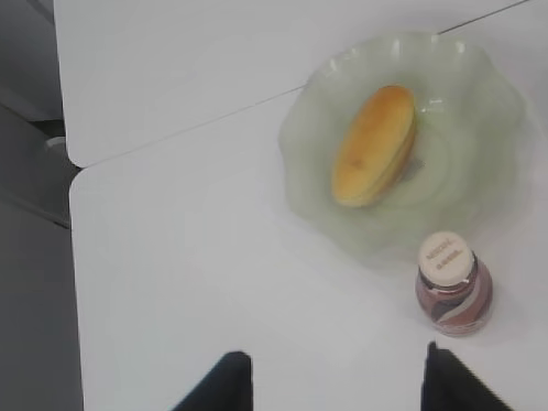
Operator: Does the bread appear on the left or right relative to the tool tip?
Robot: right
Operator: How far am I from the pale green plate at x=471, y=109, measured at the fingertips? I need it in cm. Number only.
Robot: 43.2
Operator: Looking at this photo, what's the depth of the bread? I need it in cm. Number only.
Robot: 47.0
